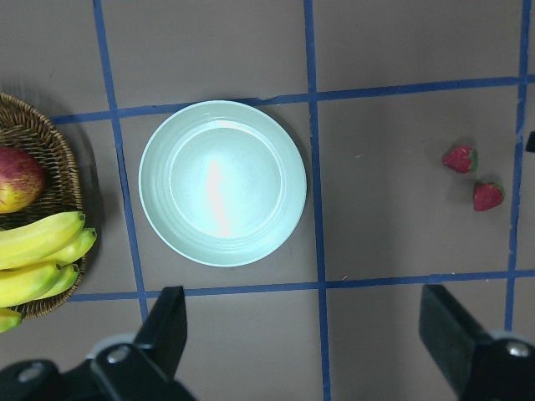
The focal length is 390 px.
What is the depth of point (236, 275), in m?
0.506
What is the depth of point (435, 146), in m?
0.461
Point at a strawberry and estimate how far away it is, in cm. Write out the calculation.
Position in the image: (461, 159)
Opposite edges: (442, 159), (476, 159)
Span in the image = 476 - 442 = 34 px
Real span ≈ 3.7 cm
Distance from the camera = focal length * real span / span in the image = 390 * 3.7 / 34 = 42.4 cm
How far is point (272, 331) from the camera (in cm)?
52.1
